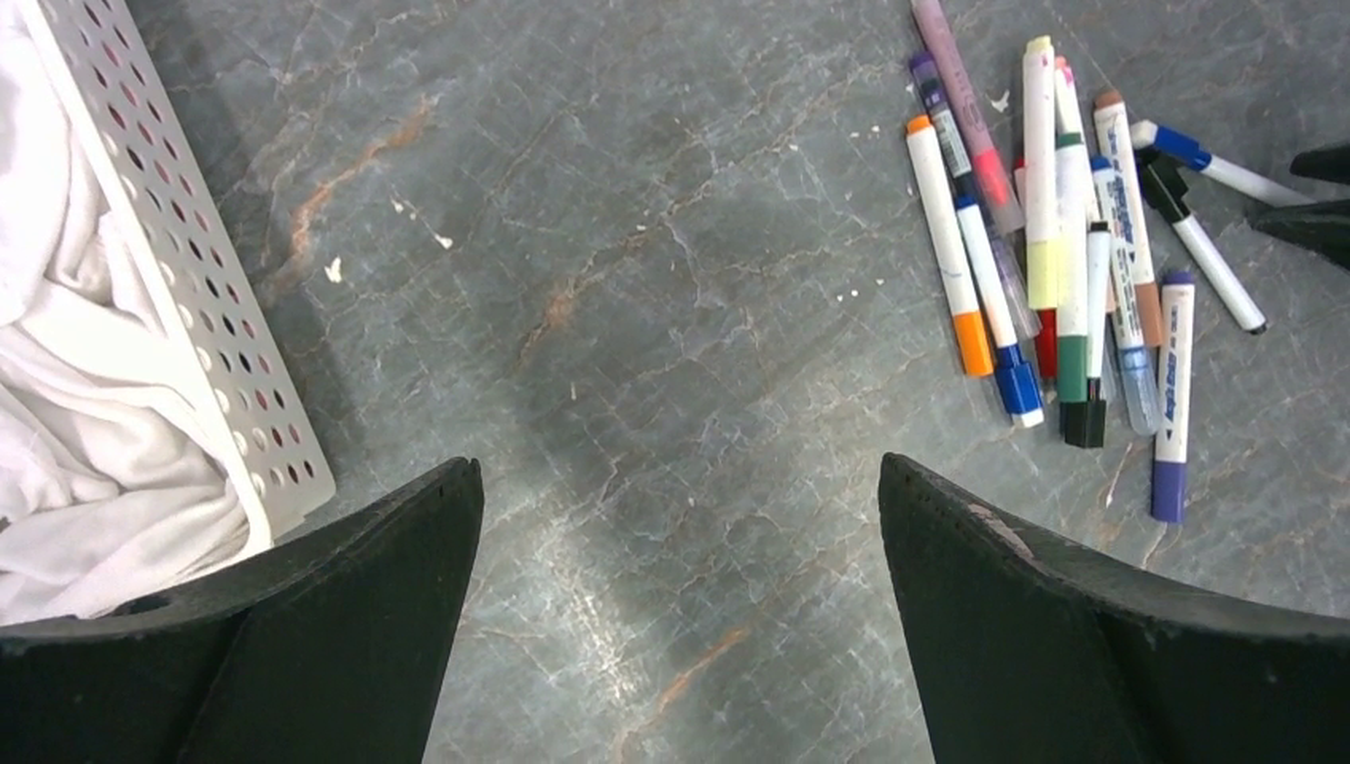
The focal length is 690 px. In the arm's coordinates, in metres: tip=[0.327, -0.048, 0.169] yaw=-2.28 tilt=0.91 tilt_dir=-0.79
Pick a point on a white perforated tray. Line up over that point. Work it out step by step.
White perforated tray: at (105, 80)
Spot straight below the gripper: (645, 434)
Error right in the image ≈ -0.185 m
Error up in the image ≈ 0.125 m
Image right, in the arm's axes = (cos(yaw), sin(yaw)) = (cos(-2.28), sin(-2.28)) = (-0.651, -0.759)
Image up, in the arm's axes = (-sin(yaw), cos(yaw)) = (0.759, -0.651)
Move = error right × image right + error up × image up = -0.185 × (-0.651, -0.759) + 0.125 × (0.759, -0.651) = (0.215, 0.059) m
Target = tip + move = (0.327, -0.048) + (0.215, 0.059) = (0.542, 0.011) m
Distance to move = √(0.215² + 0.059²) = 0.223 m
Lined up before the move (within 0.02 m)? 0.223 ≥ 0.02, so no
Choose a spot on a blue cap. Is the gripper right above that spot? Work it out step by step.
Blue cap: at (1169, 473)
Spot straight below the gripper: (645, 434)
Error right in the image ≈ 0.254 m
Error up in the image ≈ -0.022 m
Image right, in the arm's axes = (cos(yaw), sin(yaw)) = (cos(-2.28), sin(-2.28)) = (-0.651, -0.759)
Image up, in the arm's axes = (-sin(yaw), cos(yaw)) = (0.759, -0.651)
Move = error right × image right + error up × image up = 0.254 × (-0.651, -0.759) + (-0.022) × (0.759, -0.651) = (-0.182, -0.178) m
Target = tip + move = (0.327, -0.048) + (-0.182, -0.178) = (0.145, -0.226) m
Distance to move = √((-0.182)² + (-0.178)²) = 0.255 m
Lined up (within 0.02 m)? 0.255 ≥ 0.02, so no
